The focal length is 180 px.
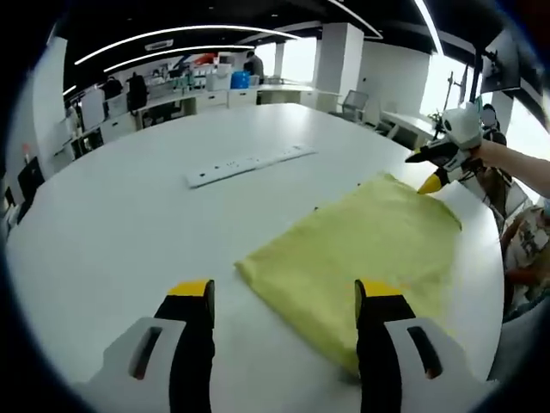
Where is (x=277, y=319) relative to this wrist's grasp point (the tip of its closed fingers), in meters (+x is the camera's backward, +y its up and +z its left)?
(-0.014, -0.051, 0.002)

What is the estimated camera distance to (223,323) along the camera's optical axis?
0.129 m

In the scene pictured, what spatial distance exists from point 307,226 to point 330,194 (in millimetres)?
90

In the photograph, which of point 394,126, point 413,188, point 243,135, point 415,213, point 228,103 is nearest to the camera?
point 415,213

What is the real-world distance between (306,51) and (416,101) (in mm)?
3329

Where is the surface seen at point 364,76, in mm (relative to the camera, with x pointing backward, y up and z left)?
(-3628, 3443, -2203)

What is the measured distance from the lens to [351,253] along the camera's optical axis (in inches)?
7.69

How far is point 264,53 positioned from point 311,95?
4091mm

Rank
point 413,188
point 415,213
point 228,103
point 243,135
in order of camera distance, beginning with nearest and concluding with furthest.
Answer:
point 415,213, point 413,188, point 243,135, point 228,103

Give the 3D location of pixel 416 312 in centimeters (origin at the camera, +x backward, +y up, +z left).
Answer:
(-13.4, -12.0, -14.8)

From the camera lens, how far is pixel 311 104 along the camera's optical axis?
2.712 metres

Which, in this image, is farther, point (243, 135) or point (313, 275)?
point (243, 135)

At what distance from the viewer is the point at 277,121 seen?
60.6 centimetres

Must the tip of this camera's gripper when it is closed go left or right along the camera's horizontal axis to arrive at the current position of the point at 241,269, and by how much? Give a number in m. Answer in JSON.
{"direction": "left", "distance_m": 0.039}

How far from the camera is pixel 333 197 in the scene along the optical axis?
283 millimetres

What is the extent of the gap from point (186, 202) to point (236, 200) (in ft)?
0.254

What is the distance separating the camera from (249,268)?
17.1 centimetres

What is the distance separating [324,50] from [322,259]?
4.859m

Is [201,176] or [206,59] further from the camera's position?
[206,59]

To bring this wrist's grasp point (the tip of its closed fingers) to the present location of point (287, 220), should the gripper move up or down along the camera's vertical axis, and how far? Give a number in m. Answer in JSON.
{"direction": "up", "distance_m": 0.030}

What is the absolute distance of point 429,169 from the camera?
1.523ft

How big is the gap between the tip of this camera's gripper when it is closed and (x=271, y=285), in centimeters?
4.4

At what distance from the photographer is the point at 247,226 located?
22.2 cm

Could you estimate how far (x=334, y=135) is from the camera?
546 millimetres

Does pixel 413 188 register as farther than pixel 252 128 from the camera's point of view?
No

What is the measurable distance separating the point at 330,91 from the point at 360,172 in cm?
421.7

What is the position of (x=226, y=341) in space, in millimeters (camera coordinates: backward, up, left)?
(-117, -115, 48)
